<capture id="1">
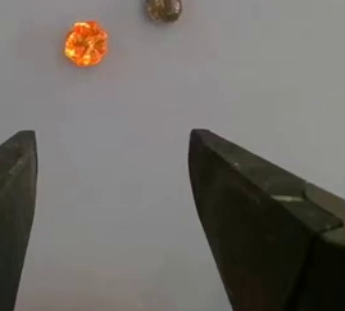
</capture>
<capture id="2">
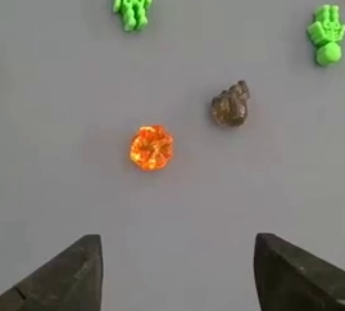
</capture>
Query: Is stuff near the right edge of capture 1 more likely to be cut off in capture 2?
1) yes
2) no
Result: 1)
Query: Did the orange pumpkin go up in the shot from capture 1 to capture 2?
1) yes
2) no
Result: 2)
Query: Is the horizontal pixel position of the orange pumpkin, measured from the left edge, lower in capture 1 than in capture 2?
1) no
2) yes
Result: 2)
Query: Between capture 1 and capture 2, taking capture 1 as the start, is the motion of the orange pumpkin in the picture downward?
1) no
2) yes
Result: 2)
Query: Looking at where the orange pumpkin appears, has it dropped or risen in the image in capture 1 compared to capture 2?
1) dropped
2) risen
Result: 2)
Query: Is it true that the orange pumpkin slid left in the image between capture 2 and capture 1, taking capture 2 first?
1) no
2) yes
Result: 2)
